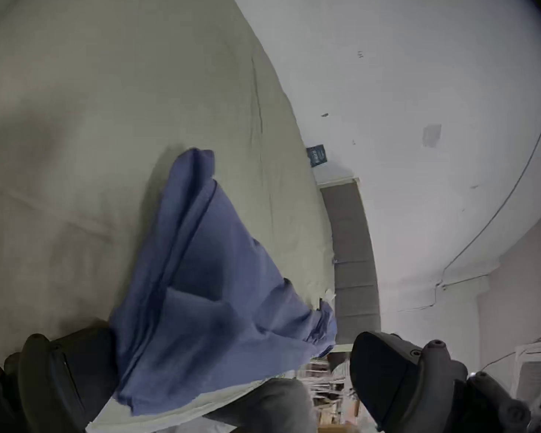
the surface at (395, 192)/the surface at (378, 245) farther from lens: The surface at (378, 245).
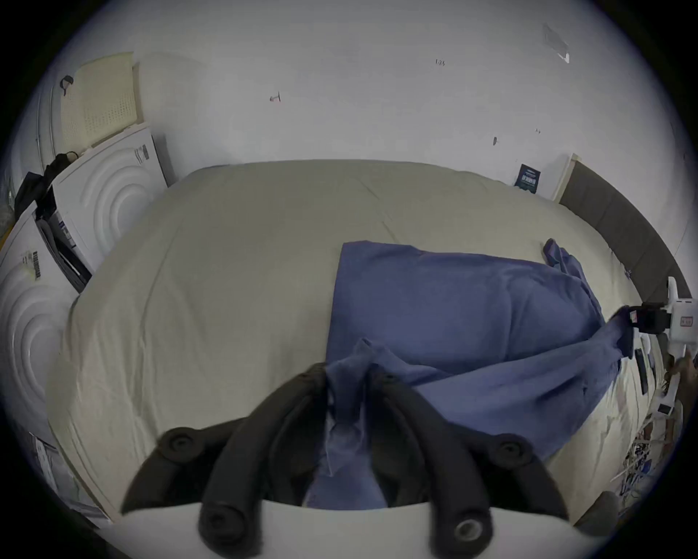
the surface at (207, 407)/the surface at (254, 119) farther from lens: The surface at (254, 119).
